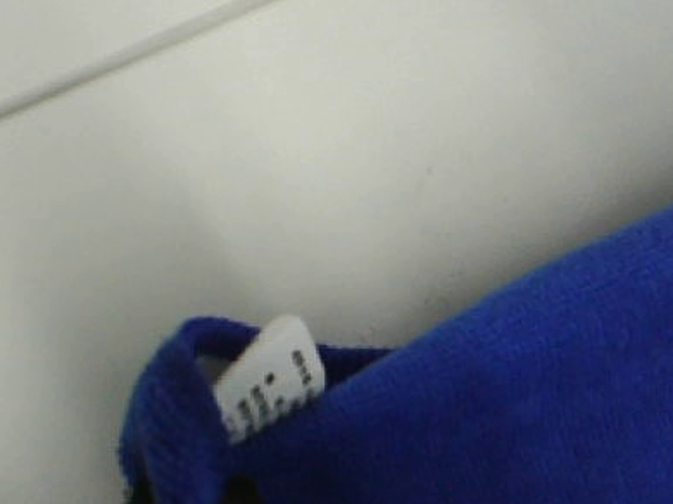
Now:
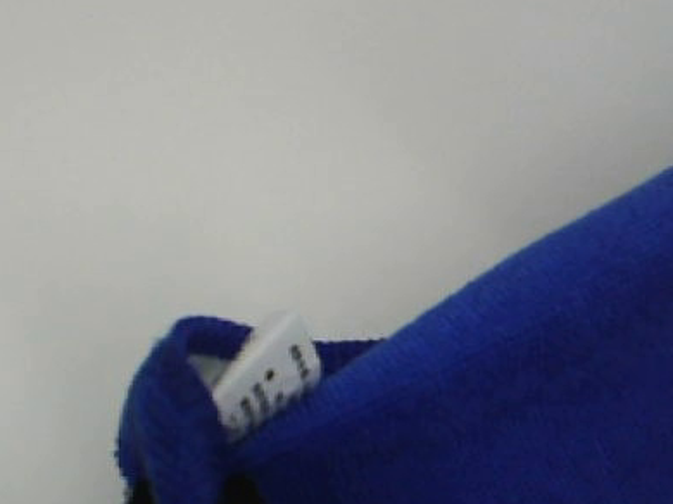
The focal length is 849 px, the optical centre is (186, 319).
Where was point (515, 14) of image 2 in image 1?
out of view
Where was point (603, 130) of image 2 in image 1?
out of view
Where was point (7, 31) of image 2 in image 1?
out of view
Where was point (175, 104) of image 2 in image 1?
out of view
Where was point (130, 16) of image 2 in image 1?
out of view
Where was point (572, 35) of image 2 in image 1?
out of view
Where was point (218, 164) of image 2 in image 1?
out of view
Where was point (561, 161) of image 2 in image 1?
out of view
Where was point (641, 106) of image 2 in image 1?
out of view
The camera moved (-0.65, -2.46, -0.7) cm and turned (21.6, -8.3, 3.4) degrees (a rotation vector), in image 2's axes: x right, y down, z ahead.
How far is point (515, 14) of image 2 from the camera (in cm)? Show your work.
In image 1: out of view, so can't triangulate
Estimated depth ≈ 35.7 cm
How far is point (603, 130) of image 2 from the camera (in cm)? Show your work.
In image 1: out of view, so can't triangulate
Estimated depth ≈ 30.8 cm
